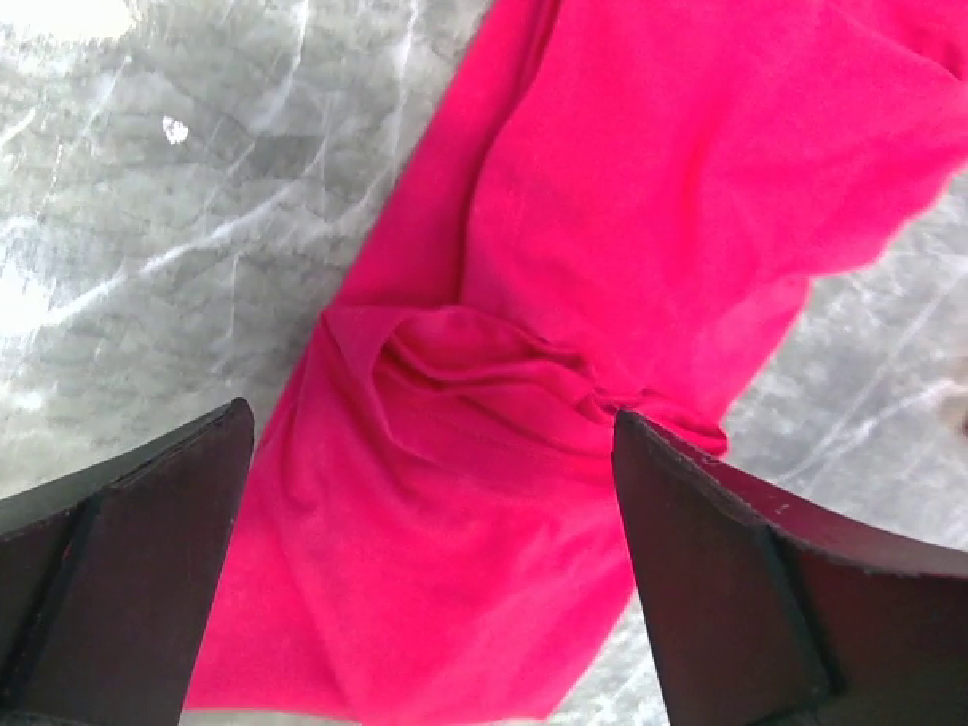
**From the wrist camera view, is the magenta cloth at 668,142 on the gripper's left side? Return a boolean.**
false

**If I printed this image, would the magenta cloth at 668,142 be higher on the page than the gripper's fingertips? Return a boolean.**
true

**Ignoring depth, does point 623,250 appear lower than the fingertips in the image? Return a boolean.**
false

